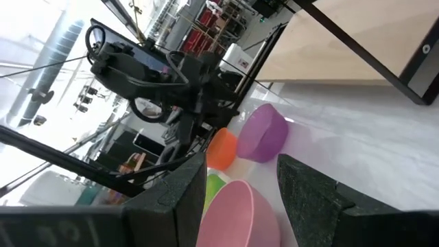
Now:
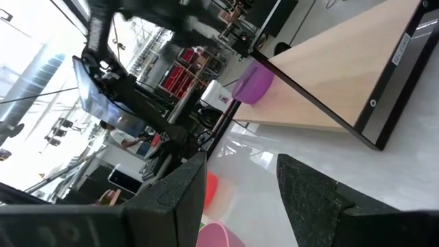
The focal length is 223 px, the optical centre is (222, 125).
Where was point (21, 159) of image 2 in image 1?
[55, 124]
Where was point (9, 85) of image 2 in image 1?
[36, 53]
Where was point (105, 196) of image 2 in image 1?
[132, 159]
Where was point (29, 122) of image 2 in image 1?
[58, 89]
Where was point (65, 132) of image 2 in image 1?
[91, 99]
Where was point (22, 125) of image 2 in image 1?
[52, 92]
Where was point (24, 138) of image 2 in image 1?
[55, 105]
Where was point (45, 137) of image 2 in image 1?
[74, 104]
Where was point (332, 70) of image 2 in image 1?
[374, 16]
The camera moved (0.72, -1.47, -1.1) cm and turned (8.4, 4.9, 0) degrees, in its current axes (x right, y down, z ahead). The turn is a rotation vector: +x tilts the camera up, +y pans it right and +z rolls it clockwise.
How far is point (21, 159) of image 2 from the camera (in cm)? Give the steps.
Match in image 1: (55, 124)
Lens distortion: small
Without the rotation = (55, 124) rotated by (-8.4, -4.9, 0) degrees = (21, 158)
Parallax in y = 158 − 159 = -1 px, too small to triangulate
Estimated depth ≈ 316.0 cm
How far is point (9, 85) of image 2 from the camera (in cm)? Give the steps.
Match in image 1: (36, 53)
Lens distortion: small
Without the rotation = (36, 53) rotated by (-8.4, -4.9, 0) degrees = (9, 84)
Parallax in y = 84 − 85 = -1 px, too small to triangulate
Estimated depth ≈ 274.9 cm
